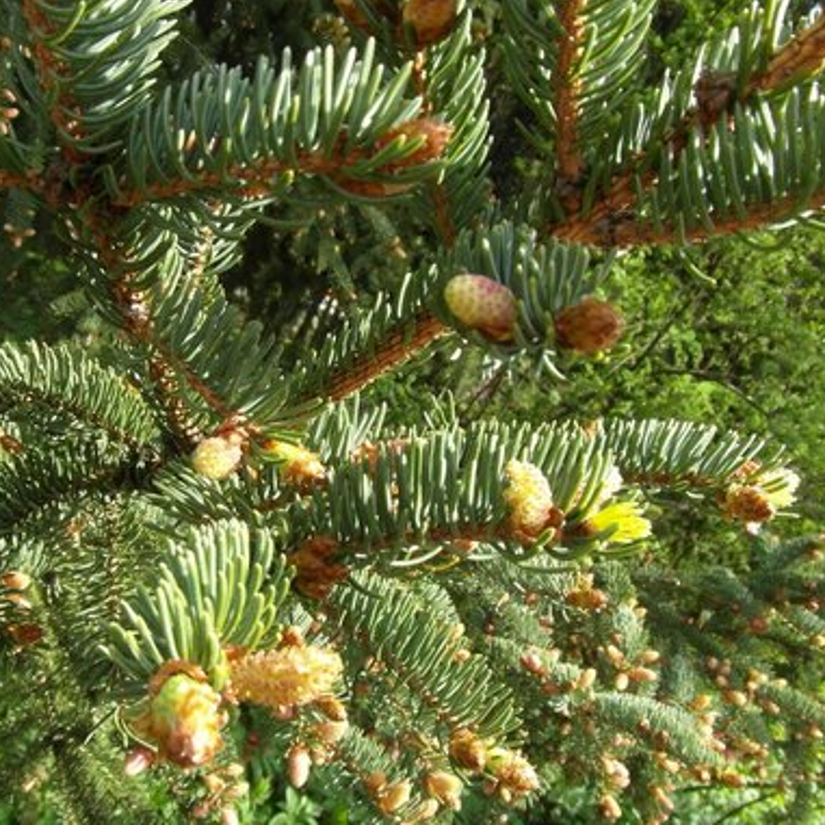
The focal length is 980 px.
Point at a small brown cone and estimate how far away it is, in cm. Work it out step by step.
Pixel: (286, 676)
Edges: (230, 685), (343, 668)
Size in the image = √((343 - 230)² + (685 - 668)²) = 114 px
True size ≈ 2.2 cm
Depth = focal length × true size / size in the image = 980 × 2.2 / 114 = 18.9 cm
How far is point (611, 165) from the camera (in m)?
0.245
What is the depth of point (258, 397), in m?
0.269
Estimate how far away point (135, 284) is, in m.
0.249
